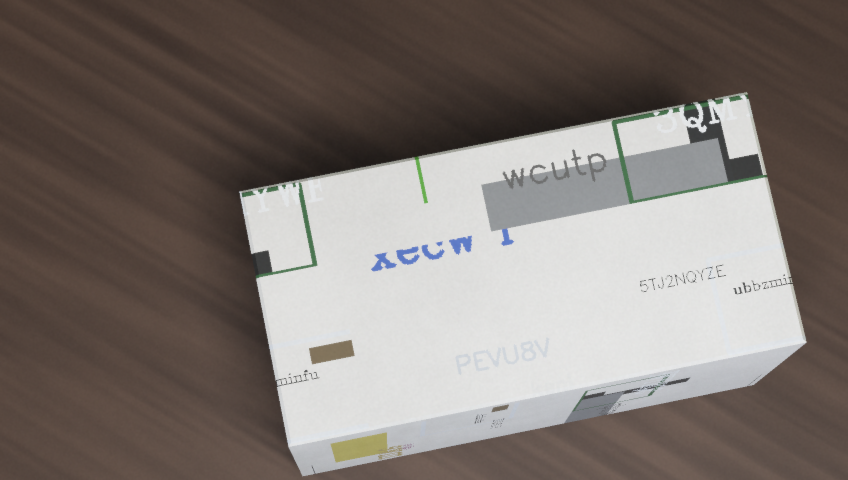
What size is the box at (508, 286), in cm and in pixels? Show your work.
Actual span ≈ 11.9 cm
Edges: (267, 334), (780, 234)
Span in the image = √((780 − 267)² + (334 − 234)²) = 523 px
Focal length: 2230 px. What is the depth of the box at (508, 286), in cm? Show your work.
Distance from the camera = focal length × actual span / span in the image = 2230 × 11.9 / 523 = 50.7 cm
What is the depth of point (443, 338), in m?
0.50
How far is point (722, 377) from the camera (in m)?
0.54
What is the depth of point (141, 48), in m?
0.59
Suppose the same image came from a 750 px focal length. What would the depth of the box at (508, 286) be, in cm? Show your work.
Distance from the camera = focal length × actual span / span in the image = 750 × 11.9 / 523 = 17.1 cm
